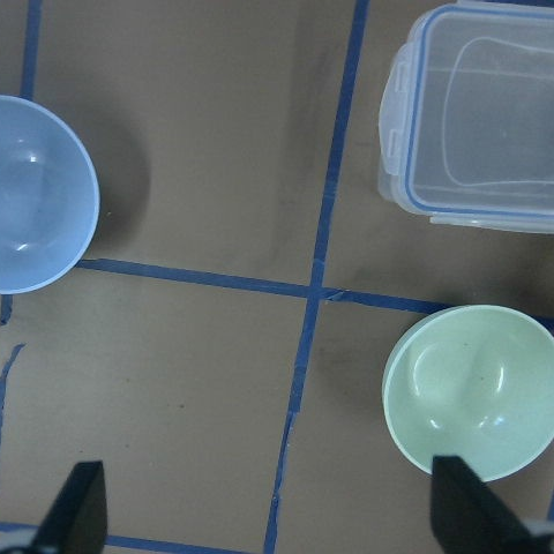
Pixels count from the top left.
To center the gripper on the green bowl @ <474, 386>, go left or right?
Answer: right
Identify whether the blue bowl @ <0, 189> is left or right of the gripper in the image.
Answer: left
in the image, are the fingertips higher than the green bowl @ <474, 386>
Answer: no
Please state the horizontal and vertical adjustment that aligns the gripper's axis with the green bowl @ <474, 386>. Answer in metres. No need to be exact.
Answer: 0.19 metres right, 0.06 metres down
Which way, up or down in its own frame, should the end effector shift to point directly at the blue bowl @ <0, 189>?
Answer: up
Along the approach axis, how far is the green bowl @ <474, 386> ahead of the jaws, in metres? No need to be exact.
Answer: around 0.28 metres
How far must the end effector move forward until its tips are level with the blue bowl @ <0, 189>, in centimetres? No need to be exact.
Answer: around 28 centimetres
